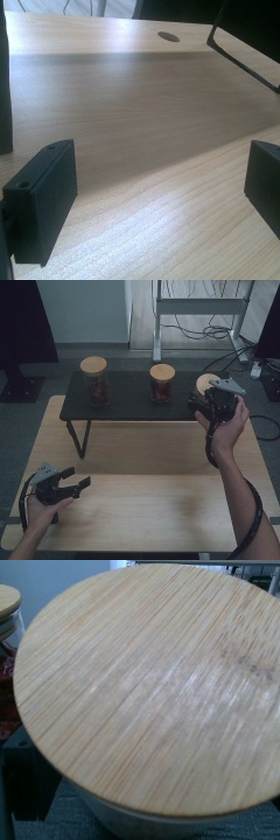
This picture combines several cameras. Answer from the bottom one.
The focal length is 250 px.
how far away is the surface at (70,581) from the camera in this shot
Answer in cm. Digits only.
158.9
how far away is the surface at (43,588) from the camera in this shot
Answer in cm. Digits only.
159.7
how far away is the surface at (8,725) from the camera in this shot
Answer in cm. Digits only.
15.6
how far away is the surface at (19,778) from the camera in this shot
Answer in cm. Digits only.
8.2
